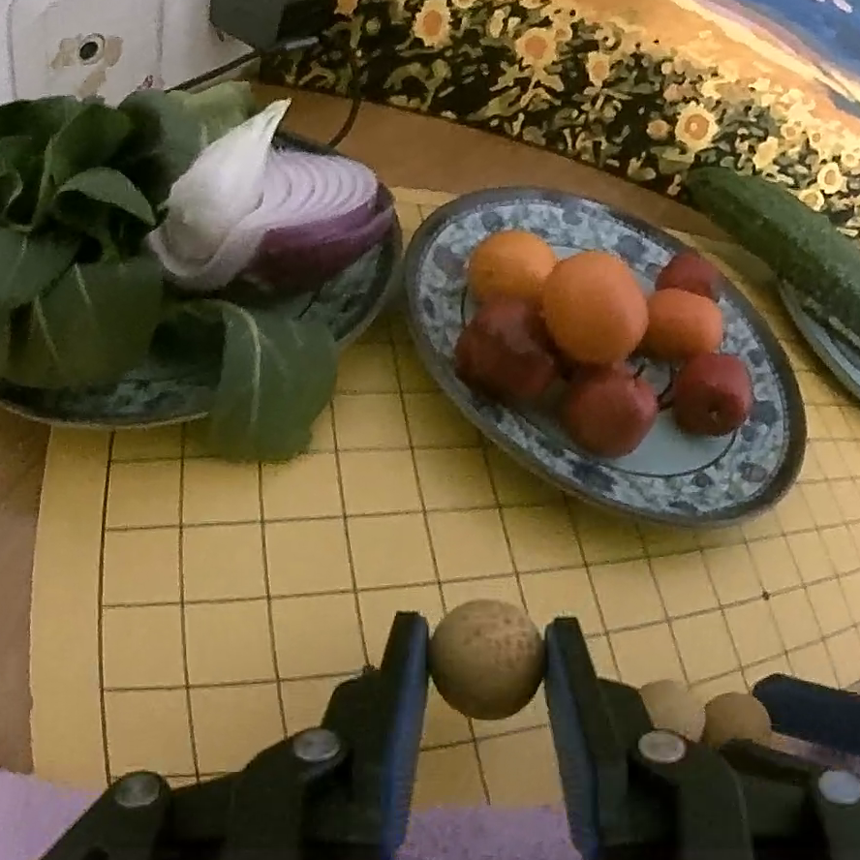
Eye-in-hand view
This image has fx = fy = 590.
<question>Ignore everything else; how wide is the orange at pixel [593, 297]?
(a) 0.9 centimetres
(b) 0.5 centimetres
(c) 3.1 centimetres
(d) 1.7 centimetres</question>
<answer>c</answer>
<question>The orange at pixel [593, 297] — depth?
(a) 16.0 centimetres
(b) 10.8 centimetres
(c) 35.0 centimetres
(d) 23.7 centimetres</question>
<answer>a</answer>
